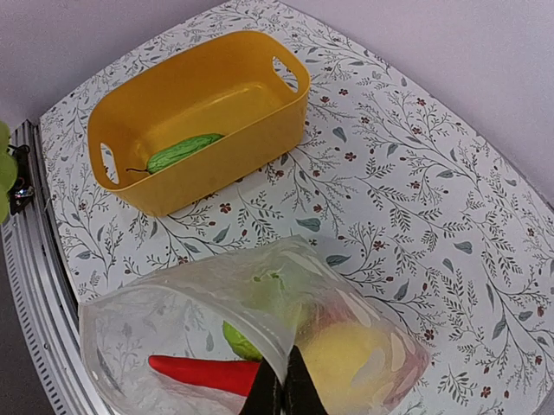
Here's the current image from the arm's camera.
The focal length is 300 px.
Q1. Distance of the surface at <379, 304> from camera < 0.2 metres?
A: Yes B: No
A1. B

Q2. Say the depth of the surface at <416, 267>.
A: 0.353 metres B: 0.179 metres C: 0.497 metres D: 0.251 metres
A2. A

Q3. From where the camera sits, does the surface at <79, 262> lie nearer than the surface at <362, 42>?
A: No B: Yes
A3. B

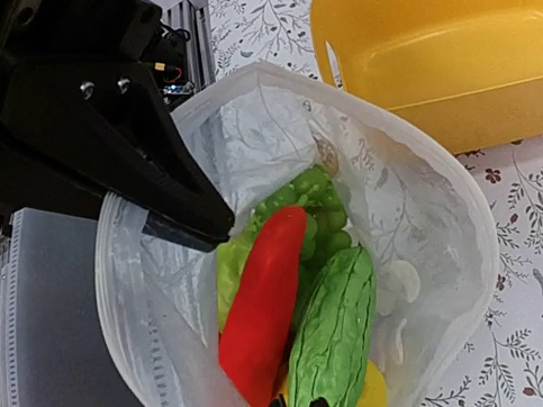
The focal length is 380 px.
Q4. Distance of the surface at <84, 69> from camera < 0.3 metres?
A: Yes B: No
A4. A

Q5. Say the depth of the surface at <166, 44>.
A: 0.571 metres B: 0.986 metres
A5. A

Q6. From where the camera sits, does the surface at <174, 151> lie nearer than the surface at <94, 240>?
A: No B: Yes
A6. B

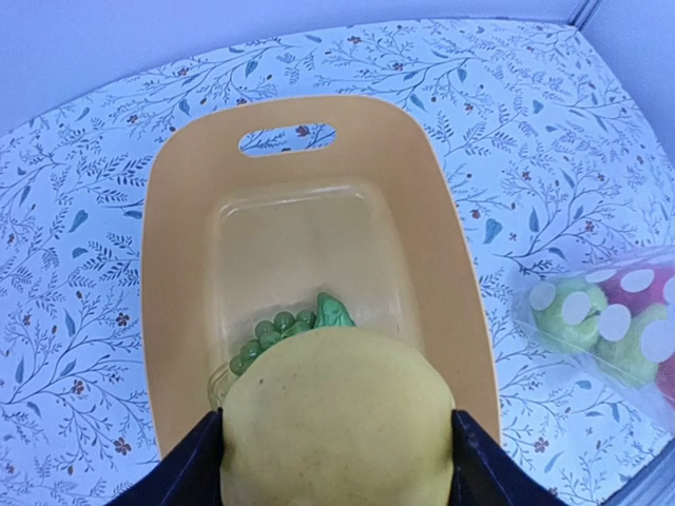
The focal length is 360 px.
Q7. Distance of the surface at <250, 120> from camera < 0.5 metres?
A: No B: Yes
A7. B

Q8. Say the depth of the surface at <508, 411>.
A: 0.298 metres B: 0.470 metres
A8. A

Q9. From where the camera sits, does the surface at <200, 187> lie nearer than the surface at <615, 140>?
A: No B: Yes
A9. B

